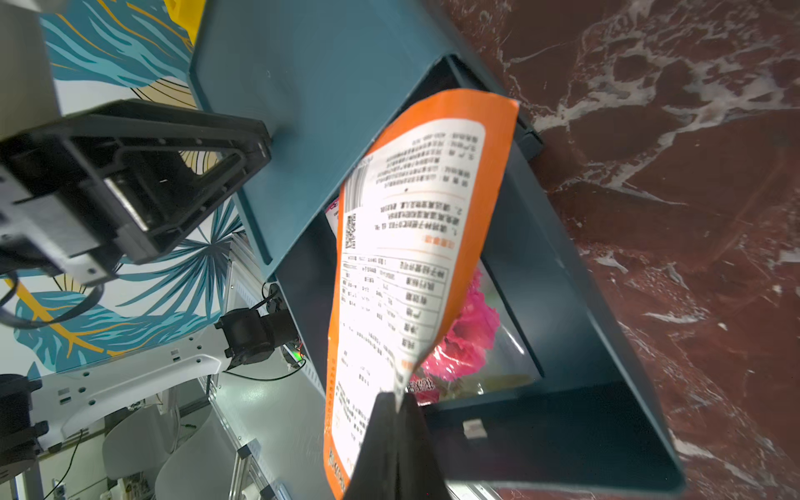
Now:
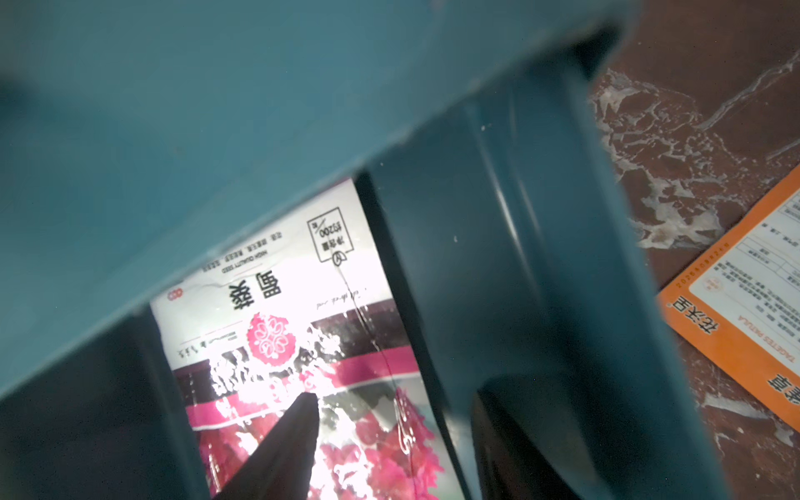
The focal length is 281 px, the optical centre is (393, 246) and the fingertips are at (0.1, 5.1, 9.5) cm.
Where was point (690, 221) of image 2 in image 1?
[739, 94]
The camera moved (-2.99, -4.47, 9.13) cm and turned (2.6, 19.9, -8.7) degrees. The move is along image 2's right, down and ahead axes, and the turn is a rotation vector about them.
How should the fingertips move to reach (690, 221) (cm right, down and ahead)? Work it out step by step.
Match in image 1: (739, 94)
Lens distortion: small
Corrected for the turn = (739, 94) rotated by (-2.6, -19.9, 8.7) degrees = (570, 181)
Parallax in x = 570 − 690 = -120 px
Pixels from centre = 570 − 393 = 177 px
Depth = (focal length × move right − pixels from centre × move ahead) ÷ parallax = (281 × (-2.99) − 177 × 9.13) ÷ (-120) = (-840.19 − 1616.01) ÷ (-120) = -2456.2 ÷ (-120) = 20.5 cm
Right of the camera ≈ 21.8 cm
Down from the camera ≈ -1.6 cm
Offset = (right, down, depth) − fingertips = (21.8, -1.6, 20.5) − (0.1, 5.1, 9.5) = (21.7, -6.7, 11.0) cm
Between the fingers? no
